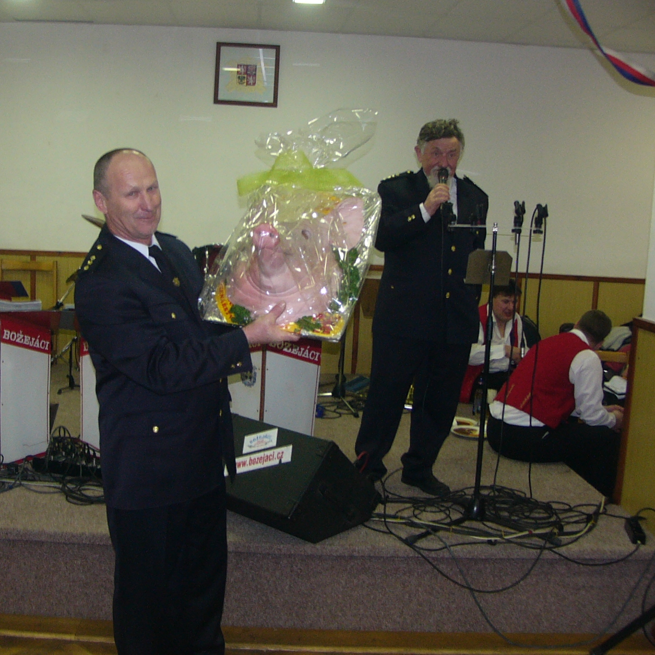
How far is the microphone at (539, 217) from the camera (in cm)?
371.9
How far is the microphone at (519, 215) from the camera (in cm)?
371.7
